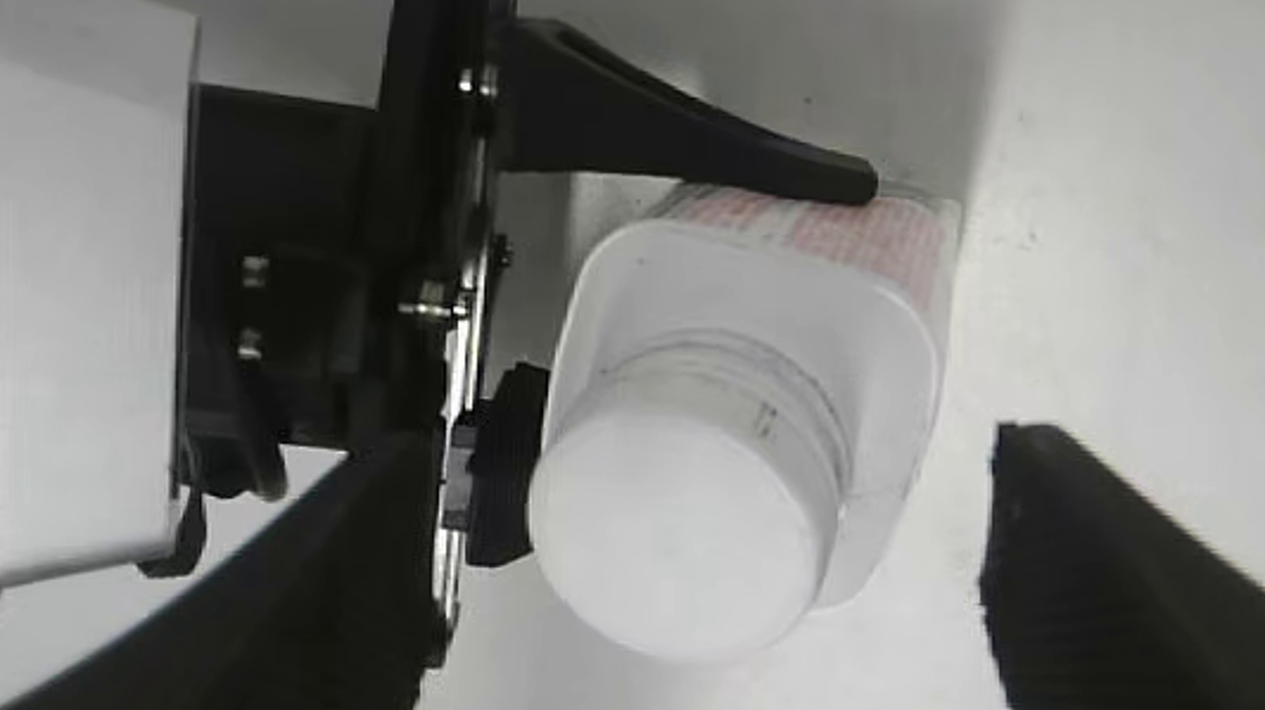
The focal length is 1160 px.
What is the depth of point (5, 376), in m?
0.128
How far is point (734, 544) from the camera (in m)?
0.141
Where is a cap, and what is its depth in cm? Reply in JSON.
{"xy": [668, 540], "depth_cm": 14.2}
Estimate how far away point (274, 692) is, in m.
0.082
